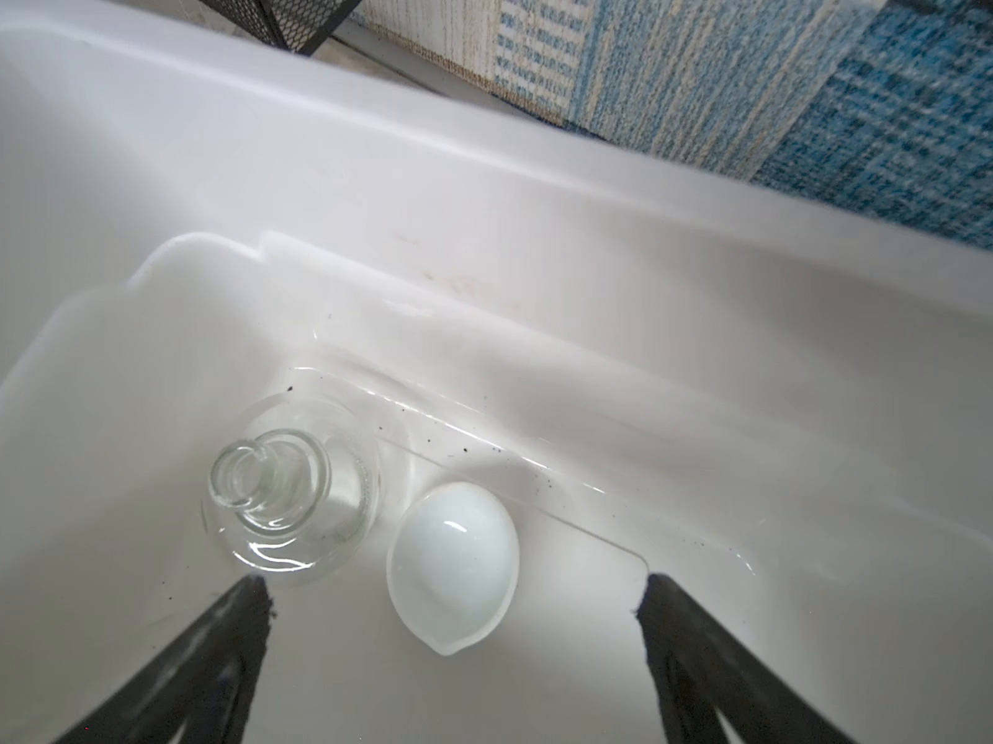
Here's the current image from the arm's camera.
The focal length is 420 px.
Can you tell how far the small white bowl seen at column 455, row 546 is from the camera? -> I'd estimate 0.213 metres.
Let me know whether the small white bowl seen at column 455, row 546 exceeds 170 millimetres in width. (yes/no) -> No.
